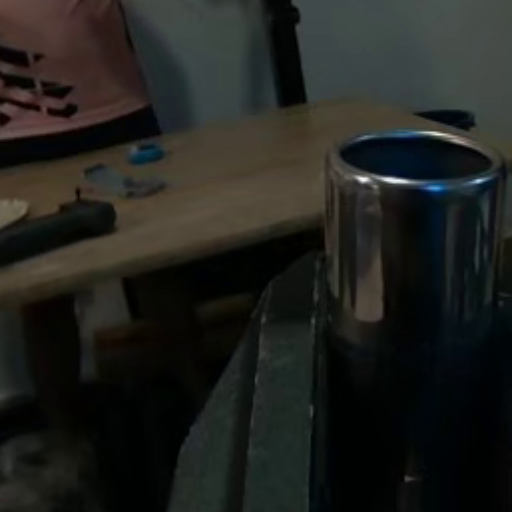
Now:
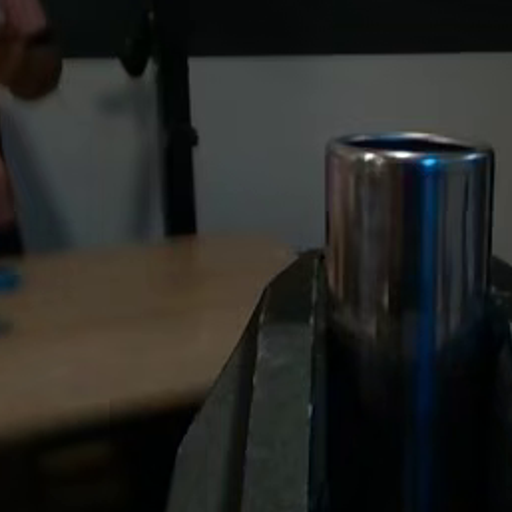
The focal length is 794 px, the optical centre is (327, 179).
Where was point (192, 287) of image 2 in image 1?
[309, 144]
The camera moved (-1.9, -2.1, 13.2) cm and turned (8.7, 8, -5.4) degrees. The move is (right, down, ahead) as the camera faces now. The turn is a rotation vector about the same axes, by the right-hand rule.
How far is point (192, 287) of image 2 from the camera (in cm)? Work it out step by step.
In image 1: (309, 144)
Lens distortion: small
Corrected for the turn = (309, 144) rotated by (-8.7, -8, 5.4) degrees = (194, 258)
Shift in y = 258 − 287 = -29 px
Pixels from centre = 258 − 179 = 79 px
Depth = (focal length × move down − pixels from centre × move ahead) ÷ shift = (794 × (-2.1) − 79 × 13.2) ÷ (-29) = (-1667.4 − 1042.8) ÷ (-29) = -2710.2 ÷ (-29) = 93.5 cm
